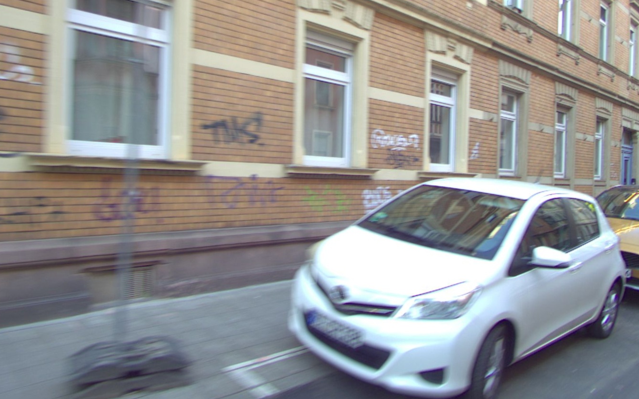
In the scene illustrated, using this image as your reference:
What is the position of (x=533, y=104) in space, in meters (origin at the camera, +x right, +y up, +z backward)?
(5.15, 2.21, -11.58)

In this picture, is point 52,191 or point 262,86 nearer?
point 52,191

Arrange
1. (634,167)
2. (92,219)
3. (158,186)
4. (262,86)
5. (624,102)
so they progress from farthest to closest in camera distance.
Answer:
(634,167) > (624,102) > (262,86) > (158,186) > (92,219)

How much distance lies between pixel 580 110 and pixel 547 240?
36.9 feet

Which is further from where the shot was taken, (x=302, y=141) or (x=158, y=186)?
(x=302, y=141)

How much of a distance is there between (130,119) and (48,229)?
5.27ft

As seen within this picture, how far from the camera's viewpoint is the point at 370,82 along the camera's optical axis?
7.57 meters

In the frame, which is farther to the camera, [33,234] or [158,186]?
[158,186]

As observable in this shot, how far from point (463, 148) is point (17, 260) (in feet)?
26.0

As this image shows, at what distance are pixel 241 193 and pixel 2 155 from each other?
8.56 feet

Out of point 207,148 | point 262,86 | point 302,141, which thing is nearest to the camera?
point 207,148

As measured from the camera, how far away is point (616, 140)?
52.1 ft

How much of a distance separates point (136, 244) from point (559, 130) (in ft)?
41.8

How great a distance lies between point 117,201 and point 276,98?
2.45 m

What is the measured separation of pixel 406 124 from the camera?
8.22 metres

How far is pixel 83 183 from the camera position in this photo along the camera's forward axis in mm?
4670

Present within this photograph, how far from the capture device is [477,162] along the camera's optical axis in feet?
32.4

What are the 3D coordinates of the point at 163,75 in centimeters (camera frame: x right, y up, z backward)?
(-182, 139, -536)

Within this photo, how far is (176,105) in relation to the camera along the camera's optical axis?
209 inches

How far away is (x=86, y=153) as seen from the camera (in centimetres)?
453

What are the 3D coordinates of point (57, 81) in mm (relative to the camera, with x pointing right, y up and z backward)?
(-2536, 1098, -4436)

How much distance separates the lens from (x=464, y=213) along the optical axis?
5200 mm

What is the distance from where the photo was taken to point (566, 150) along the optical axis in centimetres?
1363
